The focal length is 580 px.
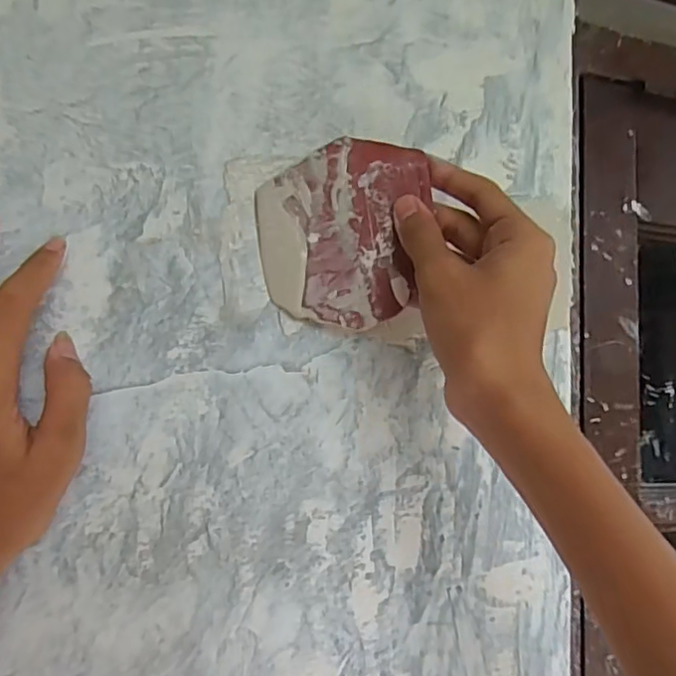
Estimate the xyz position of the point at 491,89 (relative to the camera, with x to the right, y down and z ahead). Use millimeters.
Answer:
(98, -159, 372)

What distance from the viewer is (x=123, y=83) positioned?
0.993ft

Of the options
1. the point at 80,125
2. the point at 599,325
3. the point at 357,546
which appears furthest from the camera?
the point at 599,325

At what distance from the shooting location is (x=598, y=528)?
224mm

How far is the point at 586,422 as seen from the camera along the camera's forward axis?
0.417 meters

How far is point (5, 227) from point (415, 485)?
256 millimetres

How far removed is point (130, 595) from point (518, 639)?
229 millimetres

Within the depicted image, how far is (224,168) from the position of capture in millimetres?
315

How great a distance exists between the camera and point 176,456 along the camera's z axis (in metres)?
0.299

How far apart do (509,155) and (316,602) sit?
0.964 ft

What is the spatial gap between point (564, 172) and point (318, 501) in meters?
0.265

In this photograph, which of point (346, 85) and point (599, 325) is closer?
point (346, 85)

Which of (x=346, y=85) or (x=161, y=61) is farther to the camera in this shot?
(x=346, y=85)

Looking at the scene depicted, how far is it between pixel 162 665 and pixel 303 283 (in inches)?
8.14

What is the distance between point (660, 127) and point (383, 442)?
339 mm

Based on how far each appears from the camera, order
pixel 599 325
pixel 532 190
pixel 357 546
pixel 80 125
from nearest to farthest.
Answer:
pixel 80 125 < pixel 357 546 < pixel 532 190 < pixel 599 325

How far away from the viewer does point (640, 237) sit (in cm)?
45.0

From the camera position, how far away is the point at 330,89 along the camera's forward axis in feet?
1.105

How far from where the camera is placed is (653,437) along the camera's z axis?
44.9 centimetres

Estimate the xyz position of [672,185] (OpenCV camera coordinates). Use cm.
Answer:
(26.6, -12.1, 46.2)

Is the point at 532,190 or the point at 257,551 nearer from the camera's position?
the point at 257,551

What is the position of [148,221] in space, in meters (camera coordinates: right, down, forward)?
(-0.099, -0.061, 0.302)

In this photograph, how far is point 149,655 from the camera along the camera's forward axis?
0.289m
